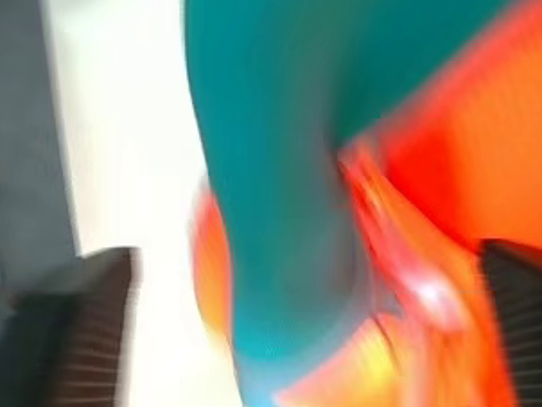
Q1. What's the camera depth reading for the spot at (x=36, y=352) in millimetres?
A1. about 73mm

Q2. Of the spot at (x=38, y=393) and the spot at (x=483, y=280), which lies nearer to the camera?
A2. the spot at (x=38, y=393)

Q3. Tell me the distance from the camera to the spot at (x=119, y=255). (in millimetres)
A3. about 98mm

